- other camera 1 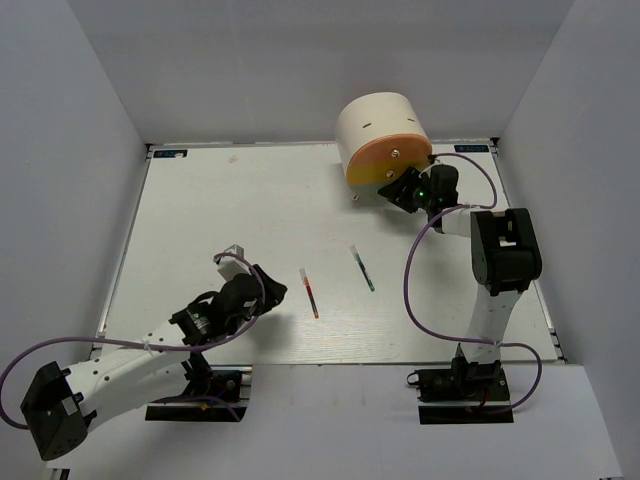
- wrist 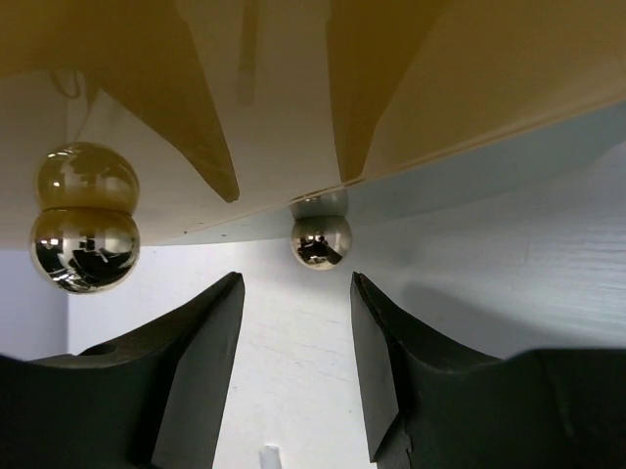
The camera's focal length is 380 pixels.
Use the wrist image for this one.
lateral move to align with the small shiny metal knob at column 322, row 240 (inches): 0.4 to the right
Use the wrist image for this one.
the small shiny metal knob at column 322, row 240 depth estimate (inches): 5.7
